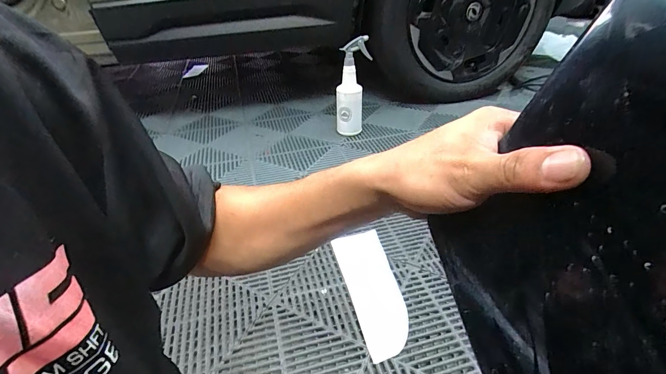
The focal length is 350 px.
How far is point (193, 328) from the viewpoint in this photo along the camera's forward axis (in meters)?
0.604

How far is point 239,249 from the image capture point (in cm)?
31.8

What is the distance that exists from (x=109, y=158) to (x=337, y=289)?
50.7 centimetres

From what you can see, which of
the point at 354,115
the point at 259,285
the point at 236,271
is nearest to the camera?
the point at 236,271

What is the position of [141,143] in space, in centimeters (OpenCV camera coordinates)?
(-13.5, -3.1, 24.6)

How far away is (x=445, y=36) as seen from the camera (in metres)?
1.396

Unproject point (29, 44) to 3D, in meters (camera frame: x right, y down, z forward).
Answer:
(-0.165, -0.078, 0.189)

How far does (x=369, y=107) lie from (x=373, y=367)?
3.518 feet

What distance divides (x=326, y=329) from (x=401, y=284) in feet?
0.554

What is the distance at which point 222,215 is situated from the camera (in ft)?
1.050

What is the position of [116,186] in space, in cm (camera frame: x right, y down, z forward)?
(-14.7, 0.0, 23.6)

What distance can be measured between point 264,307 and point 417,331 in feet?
0.888

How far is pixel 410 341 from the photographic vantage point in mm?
570

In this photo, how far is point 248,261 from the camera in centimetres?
32.0

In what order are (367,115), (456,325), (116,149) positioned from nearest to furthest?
(116,149) < (456,325) < (367,115)

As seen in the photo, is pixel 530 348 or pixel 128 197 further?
pixel 128 197

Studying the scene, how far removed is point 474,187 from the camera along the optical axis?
19.3 centimetres

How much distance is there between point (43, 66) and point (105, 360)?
170 mm

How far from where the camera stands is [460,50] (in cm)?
142.6

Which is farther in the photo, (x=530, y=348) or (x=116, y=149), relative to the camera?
(x=116, y=149)

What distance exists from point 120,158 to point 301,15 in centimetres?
112.6

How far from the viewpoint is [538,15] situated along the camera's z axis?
1229 millimetres

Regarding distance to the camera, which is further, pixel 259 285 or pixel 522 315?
pixel 259 285
